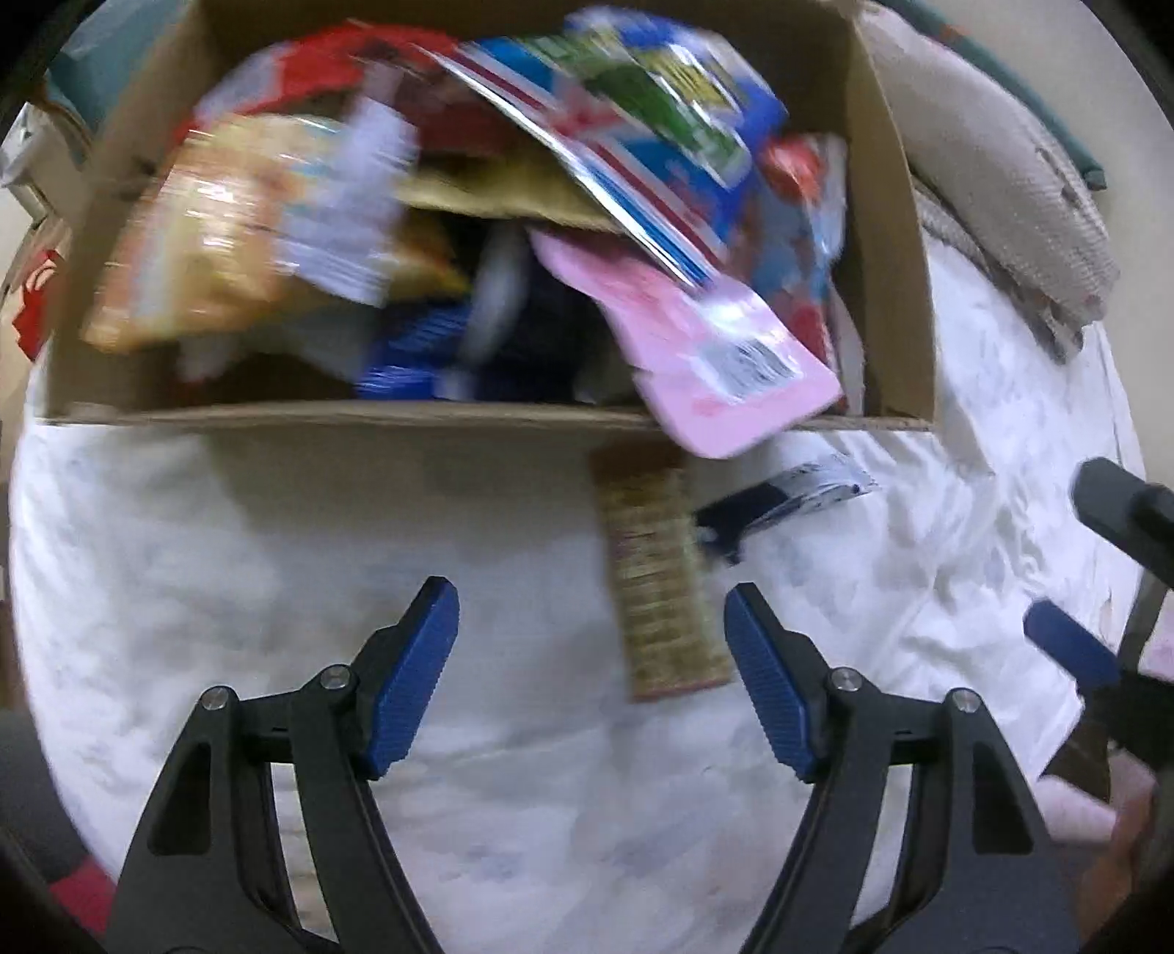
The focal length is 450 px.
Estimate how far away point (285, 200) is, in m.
0.076
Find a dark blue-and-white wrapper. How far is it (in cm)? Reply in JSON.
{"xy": [786, 500], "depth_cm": 16.3}
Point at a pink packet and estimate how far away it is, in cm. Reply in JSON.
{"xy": [705, 346], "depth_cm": 10.3}
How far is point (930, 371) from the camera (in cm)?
10.9
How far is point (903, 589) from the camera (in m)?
0.171
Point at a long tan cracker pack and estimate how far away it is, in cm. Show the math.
Position in the image: (657, 580)
Opposite edges: (607, 576), (700, 557)
Size in pixels = sqrt((700 - 607)**2 + (576 - 557)**2) = 95 px
True size ~ 3.5 cm
Depth = focal length * true size / size in pixels = 450 * 3.5 / 95 = 16.6 cm
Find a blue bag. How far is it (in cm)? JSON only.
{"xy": [661, 96], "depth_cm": 8.8}
